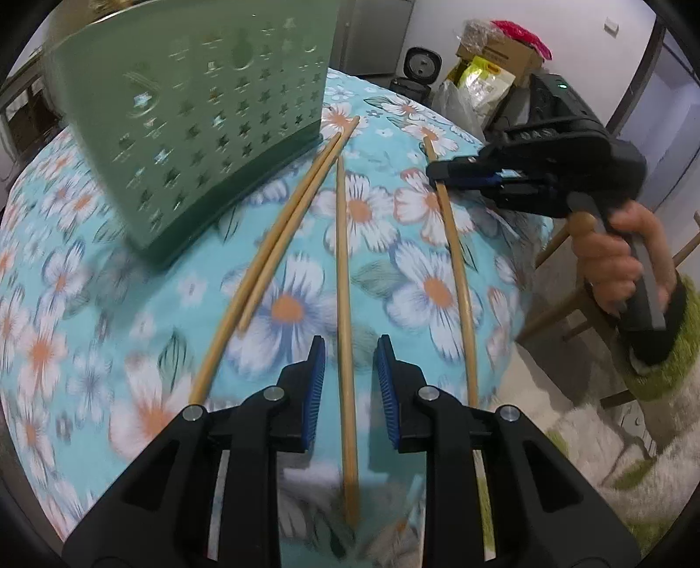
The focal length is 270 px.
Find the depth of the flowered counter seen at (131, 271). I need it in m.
Approx. 0.124 meters
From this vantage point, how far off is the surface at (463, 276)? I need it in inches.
Approx. 6.2 inches
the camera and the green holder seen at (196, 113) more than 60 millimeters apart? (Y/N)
Y
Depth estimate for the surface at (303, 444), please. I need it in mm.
Approx. 65 millimeters
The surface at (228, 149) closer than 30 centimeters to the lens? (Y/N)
Y
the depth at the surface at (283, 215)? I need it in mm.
Approx. 159 millimeters
